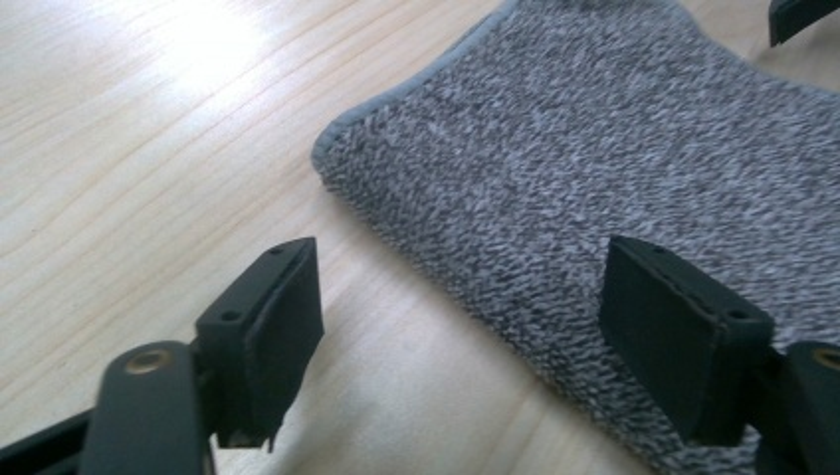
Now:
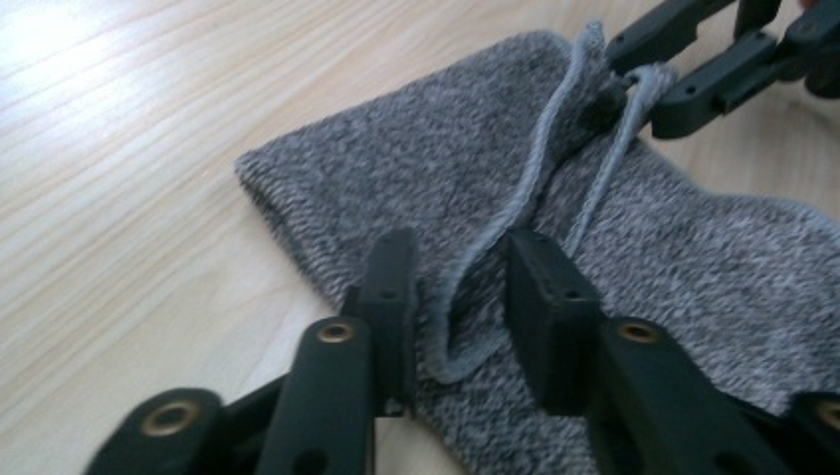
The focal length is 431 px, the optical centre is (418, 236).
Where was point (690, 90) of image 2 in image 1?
moved
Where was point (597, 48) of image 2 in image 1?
out of view
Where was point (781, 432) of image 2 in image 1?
on the gripper
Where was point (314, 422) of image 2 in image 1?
on the gripper
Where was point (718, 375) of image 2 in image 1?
out of view
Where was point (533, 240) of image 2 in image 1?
on the gripper
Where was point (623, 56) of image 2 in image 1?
moved
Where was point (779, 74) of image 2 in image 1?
moved
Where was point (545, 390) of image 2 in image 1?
on the gripper
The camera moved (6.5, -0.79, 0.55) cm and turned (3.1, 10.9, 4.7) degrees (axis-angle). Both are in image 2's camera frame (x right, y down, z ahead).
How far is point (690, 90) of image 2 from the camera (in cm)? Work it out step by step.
Match in image 1: it moved, so can't triangulate
Estimated depth ≈ 14.7 cm
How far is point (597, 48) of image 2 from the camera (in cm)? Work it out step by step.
Match in image 1: out of view, so can't triangulate
Estimated depth ≈ 16.6 cm
